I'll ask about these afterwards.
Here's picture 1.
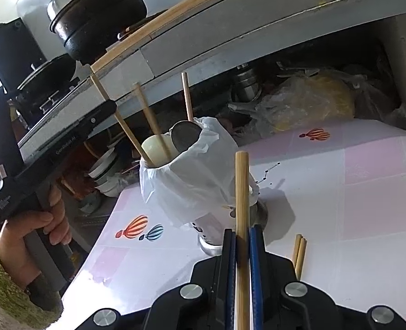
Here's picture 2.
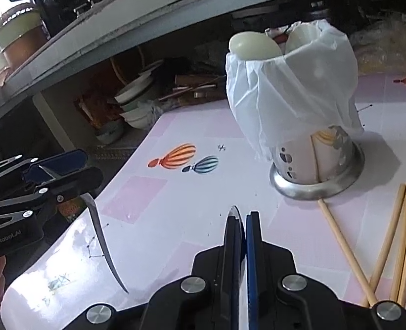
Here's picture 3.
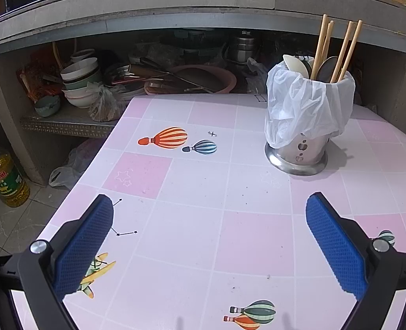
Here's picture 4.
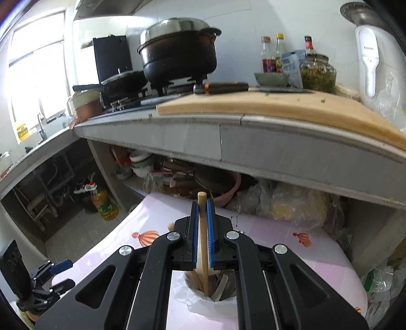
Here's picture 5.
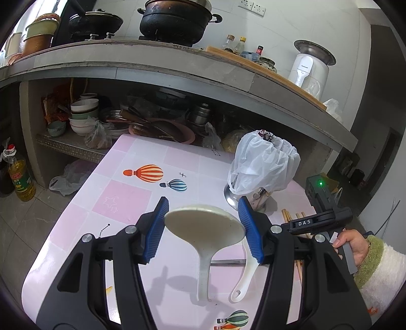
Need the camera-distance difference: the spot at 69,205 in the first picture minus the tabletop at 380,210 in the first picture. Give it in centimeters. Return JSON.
{"result_cm": 89.2}
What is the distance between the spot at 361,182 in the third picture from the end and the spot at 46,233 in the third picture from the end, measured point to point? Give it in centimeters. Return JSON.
{"result_cm": 52.0}
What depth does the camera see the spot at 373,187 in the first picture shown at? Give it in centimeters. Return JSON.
{"result_cm": 32.8}
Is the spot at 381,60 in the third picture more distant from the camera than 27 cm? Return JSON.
{"result": true}
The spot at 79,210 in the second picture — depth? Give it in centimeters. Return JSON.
{"result_cm": 122.4}
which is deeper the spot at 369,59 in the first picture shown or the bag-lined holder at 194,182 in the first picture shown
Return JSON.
{"result": "spot at 369,59 in the first picture shown"}
